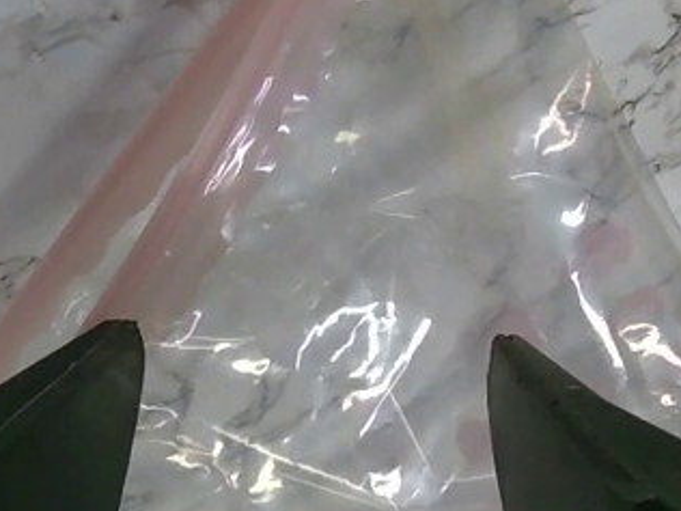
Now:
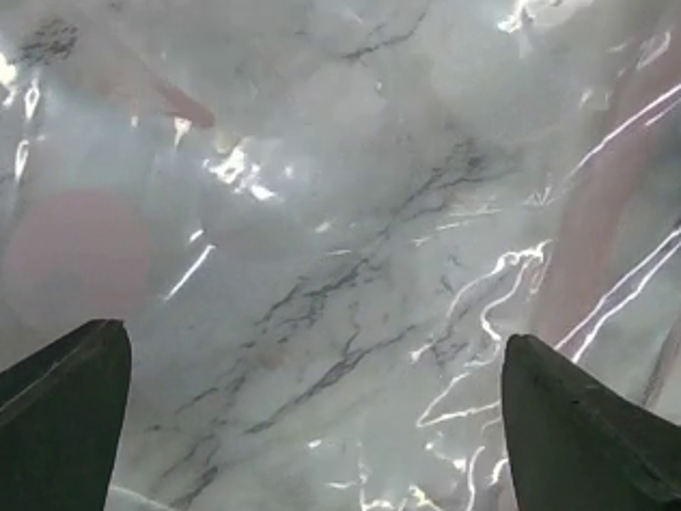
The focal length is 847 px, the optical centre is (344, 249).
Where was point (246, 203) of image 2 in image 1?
hidden
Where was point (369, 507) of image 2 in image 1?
out of view
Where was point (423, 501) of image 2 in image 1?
out of view
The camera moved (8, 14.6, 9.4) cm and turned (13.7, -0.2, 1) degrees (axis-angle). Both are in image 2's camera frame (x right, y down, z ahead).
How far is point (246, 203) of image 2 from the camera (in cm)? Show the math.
Same point in image 1: hidden, so can't triangulate
Estimated depth: about 17.9 cm
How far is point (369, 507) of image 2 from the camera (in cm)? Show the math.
Same point in image 1: out of view, so can't triangulate
Estimated depth: about 21.6 cm
